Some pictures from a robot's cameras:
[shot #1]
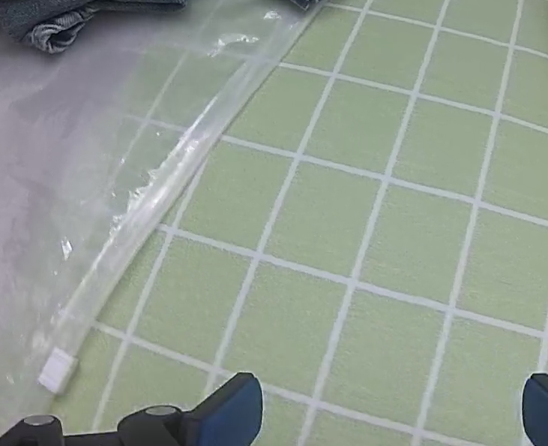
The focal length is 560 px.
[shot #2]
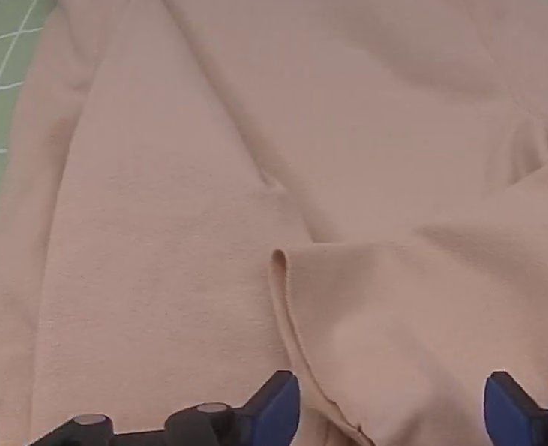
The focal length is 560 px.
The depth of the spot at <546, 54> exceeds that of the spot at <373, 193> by 0.04m.
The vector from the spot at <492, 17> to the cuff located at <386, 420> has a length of 0.23m.
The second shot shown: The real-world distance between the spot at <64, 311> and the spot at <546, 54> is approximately 0.26m.
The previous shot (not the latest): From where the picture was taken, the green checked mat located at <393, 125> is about 0.24m away.
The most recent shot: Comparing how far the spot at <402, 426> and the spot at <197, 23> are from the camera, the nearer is the spot at <402, 426>.
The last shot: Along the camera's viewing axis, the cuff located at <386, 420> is 0.16m out.
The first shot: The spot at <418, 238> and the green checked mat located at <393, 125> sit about 0.05m from each other.
